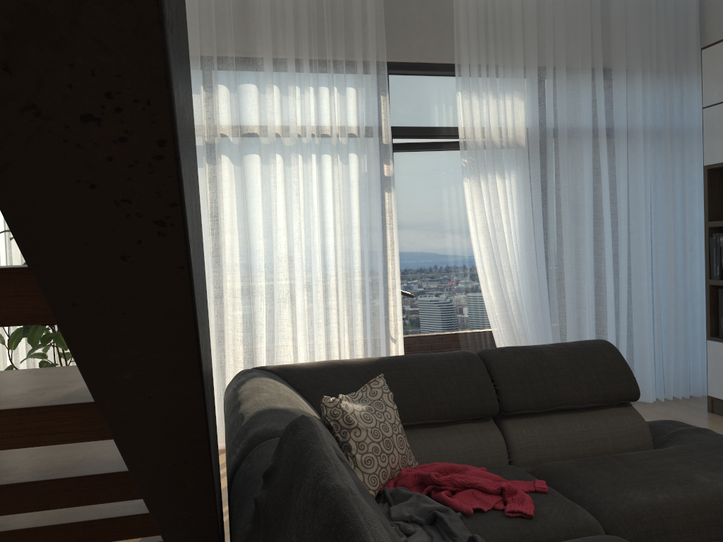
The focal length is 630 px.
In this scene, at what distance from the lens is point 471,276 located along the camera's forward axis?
4662 mm

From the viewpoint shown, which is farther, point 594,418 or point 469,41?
point 469,41

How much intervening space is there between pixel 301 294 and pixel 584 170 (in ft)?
7.18

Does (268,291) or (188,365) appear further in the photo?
(268,291)

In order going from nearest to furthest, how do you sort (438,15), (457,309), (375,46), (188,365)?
(188,365), (375,46), (438,15), (457,309)

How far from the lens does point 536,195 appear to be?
14.1ft

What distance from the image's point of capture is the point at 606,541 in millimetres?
1673

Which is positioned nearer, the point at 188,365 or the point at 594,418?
the point at 188,365

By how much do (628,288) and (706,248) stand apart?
23.2 inches

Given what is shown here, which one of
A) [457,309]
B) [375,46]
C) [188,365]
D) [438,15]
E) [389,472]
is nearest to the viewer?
[188,365]

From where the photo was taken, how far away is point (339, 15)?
13.1ft

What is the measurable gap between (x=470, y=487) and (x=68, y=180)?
1.88m

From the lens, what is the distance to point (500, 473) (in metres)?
2.23

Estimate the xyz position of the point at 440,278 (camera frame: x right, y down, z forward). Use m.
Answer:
(0.59, 0.06, 4.65)

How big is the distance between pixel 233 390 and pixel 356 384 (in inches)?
18.7

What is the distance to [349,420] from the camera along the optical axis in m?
2.11

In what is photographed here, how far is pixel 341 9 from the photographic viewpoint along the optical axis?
399 centimetres

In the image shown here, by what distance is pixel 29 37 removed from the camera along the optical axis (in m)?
0.26

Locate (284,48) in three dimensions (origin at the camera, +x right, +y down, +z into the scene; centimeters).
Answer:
(-48, -139, 389)

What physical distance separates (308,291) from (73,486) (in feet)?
9.87

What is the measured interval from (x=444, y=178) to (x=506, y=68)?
2.87ft

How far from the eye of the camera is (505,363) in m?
2.62

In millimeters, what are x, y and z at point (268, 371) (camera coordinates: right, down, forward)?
(-368, 399, 2480)
